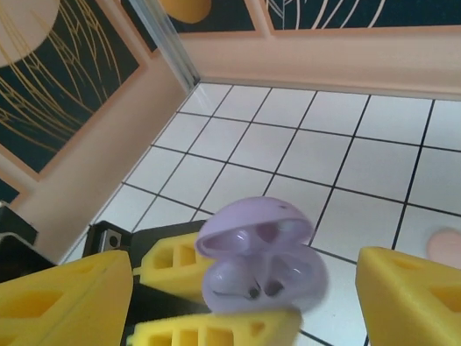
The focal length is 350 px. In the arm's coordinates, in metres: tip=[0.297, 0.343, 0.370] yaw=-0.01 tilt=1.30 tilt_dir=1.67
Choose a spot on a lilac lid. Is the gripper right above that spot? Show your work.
Lilac lid: at (254, 223)
Where the gripper would land: (291, 327)
Offset right in the picture ≈ -0.003 m
Offset up in the picture ≈ 0.028 m
Picture right, in the arm's axes = (cos(yaw), sin(yaw)) = (cos(-0.01), sin(-0.01)) = (1.000, -0.010)
Picture up, in the arm's axes = (-sin(yaw), cos(yaw)) = (0.010, 1.000)
Move = offset right × picture right + offset up × picture up = -0.003 × (1.000, -0.010) + 0.028 × (0.010, 1.000) = (-0.003, 0.028) m
Goal = tip + move = (0.297, 0.343) + (-0.003, 0.028) = (0.294, 0.371) m
Distance to move = √((-0.003)² + 0.028²) = 0.028 m
Lined up (within 0.02 m)? 0.028 ≥ 0.02, so no
